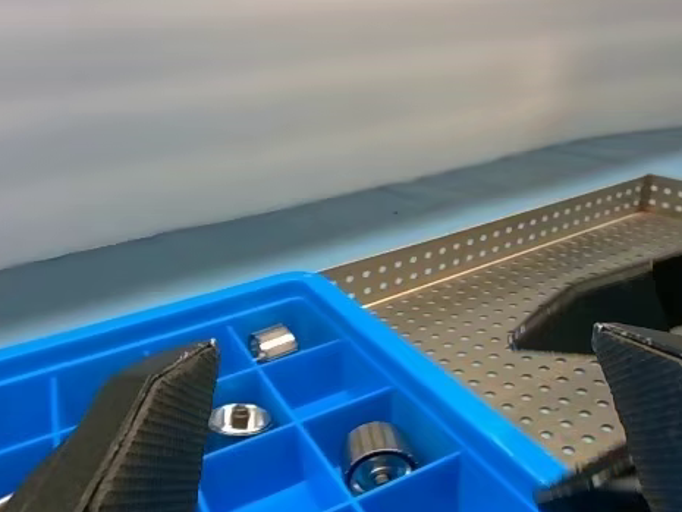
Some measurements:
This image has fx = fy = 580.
Depth check: which is nearer the camera, point (515, 434) or point (251, 207)? Point (515, 434) is nearer the lens.
What distance is there between point (568, 319) and point (251, 207)? No need to be exact. Looks like 48 cm.
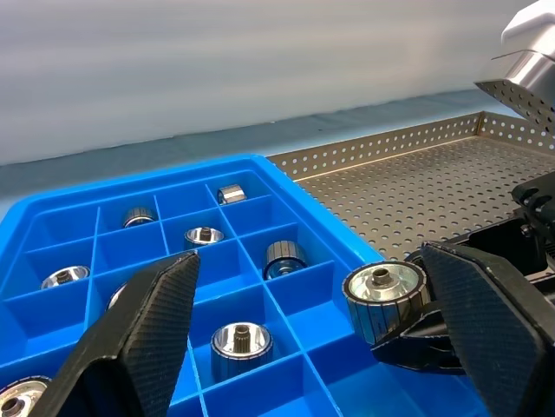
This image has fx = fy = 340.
Depth check: which is nearer the camera, point (365, 404) or point (380, 158)? Point (365, 404) is nearer the lens.
What distance is there between point (358, 379) and point (80, 186)? No need to be exact. Looks like 28 cm.
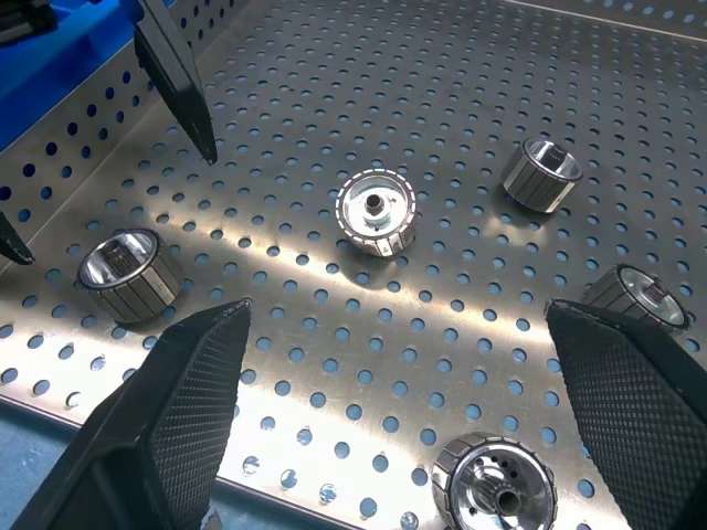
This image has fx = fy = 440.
Depth check: which is nearer the camera, point (623, 154) or point (323, 421)? Point (323, 421) is nearer the lens.
What distance is there between point (633, 257) and point (619, 403)? No need to be exact. Looks like 20 cm.
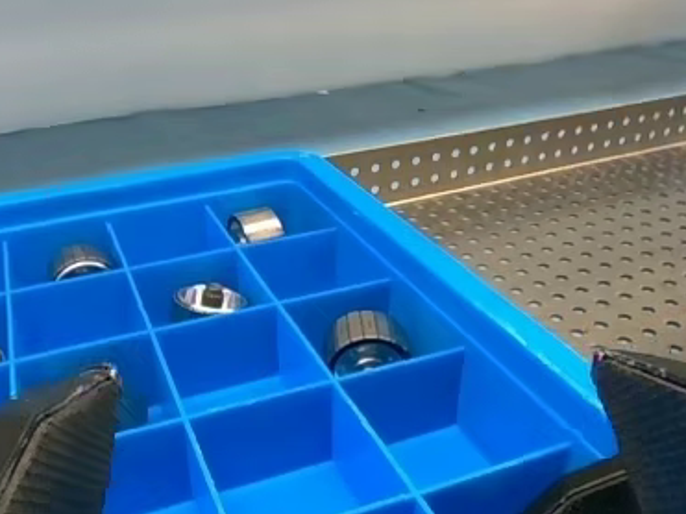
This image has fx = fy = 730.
Depth check: which is nearer the camera, point (69, 409) or point (559, 265)? Point (69, 409) is nearer the lens.
What distance is there between point (559, 265) and point (69, 409)? No need to be exact. Looks like 34 cm.
